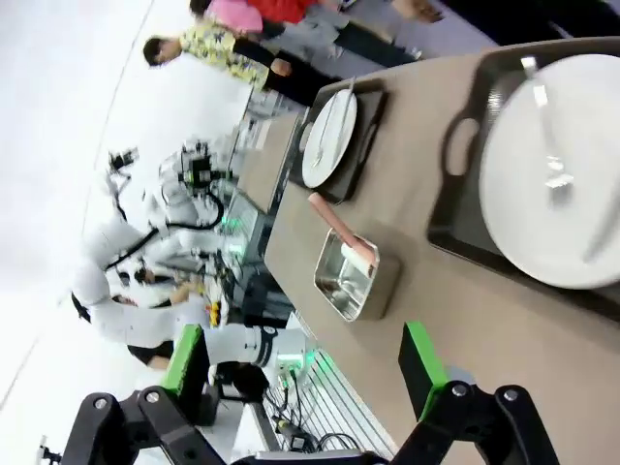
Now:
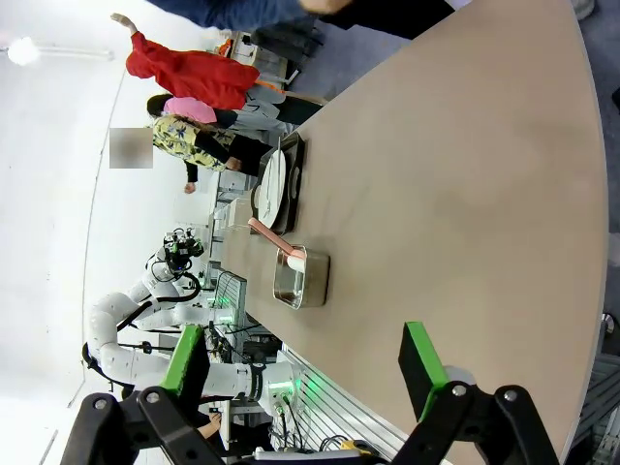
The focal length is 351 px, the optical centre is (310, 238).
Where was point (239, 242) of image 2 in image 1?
[265, 169]
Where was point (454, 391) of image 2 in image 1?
on the gripper
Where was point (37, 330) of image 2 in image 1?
[37, 224]
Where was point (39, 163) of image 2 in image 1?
[63, 52]
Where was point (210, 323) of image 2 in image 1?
[218, 251]
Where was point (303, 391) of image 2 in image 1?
[313, 369]
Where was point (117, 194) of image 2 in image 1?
[141, 92]
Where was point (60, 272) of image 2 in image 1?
[69, 166]
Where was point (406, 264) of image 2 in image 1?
[521, 336]
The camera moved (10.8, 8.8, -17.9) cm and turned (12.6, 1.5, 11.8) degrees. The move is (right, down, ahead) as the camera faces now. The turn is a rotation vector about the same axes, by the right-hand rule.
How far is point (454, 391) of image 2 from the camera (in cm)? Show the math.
Same point in image 1: it moves with the camera, so can't triangulate
Depth by eye ≈ 10.1 cm
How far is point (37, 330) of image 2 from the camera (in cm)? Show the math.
Same point in image 1: (37, 224)
Lens distortion: too large to triangulate
Depth by eye ≈ 356.5 cm
